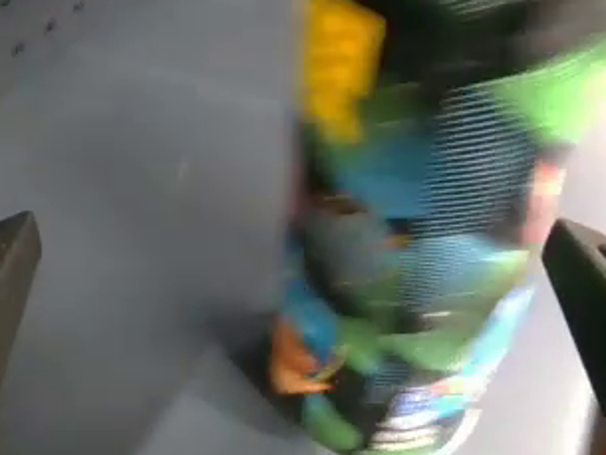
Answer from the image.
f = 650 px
Kindly provide the distance between the spot at (120, 269) and the spot at (70, 126). I need it in millimetres. Format: JSON -> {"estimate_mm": 100}
Which one is deeper in the image, the spot at (70, 126) or the spot at (120, 269)? Format: JSON -> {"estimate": "spot at (70, 126)"}
Between the spot at (30, 171) and the spot at (173, 328), how far is it, in millimetres? Format: JSON -> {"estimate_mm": 112}
Tell me if the spot at (30, 171) is nearer to the camera than 200 mm. Format: JSON -> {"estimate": false}
If I'm looking through this camera, how far away is the spot at (173, 328), in millimetres? Format: JSON -> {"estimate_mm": 229}
Need depth of the spot at (128, 287) from the camera. I need it in millimetres. Format: JSON -> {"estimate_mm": 241}
Camera-to-spot at (18, 16) range, in millimetres? Format: JSON -> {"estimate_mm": 331}
What's the depth to the spot at (362, 197), in millimetres? Format: JSON -> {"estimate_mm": 131}
